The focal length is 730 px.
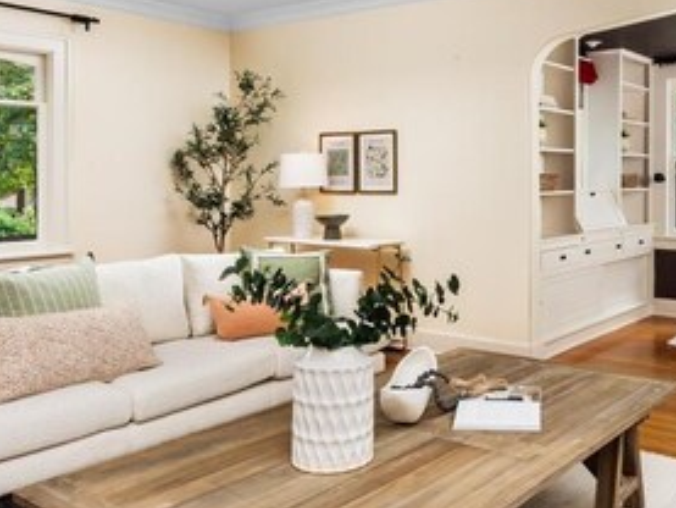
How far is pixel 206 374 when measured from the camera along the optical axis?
3.20 m

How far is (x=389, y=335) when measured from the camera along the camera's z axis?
2.21 meters

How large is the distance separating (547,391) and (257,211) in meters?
4.14

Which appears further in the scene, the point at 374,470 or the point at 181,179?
the point at 181,179

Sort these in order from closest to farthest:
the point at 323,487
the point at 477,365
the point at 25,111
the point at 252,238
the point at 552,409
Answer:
the point at 323,487 < the point at 552,409 < the point at 477,365 < the point at 25,111 < the point at 252,238

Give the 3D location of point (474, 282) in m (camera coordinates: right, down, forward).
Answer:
(0.92, 0.19, 4.88)

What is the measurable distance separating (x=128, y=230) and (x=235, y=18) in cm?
192

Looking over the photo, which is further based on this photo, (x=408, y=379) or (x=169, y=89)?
(x=169, y=89)

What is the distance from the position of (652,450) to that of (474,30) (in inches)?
113

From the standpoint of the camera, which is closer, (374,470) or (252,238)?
(374,470)

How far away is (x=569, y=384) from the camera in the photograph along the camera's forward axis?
103 inches

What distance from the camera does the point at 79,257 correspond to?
557 centimetres

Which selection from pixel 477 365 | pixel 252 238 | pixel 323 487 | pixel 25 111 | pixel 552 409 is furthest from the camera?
pixel 252 238

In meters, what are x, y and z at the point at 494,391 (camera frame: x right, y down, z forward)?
(0.53, 0.46, 2.48)

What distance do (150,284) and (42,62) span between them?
2.55 m

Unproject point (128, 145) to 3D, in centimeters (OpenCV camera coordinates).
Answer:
(-148, -82, 576)

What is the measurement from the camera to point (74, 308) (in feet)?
10.6

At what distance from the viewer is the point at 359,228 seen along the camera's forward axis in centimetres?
560

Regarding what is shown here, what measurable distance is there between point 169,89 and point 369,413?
4462mm

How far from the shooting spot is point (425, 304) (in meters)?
2.21

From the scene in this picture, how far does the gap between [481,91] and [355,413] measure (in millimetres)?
3191

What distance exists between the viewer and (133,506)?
74.3 inches

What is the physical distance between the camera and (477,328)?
4888 mm
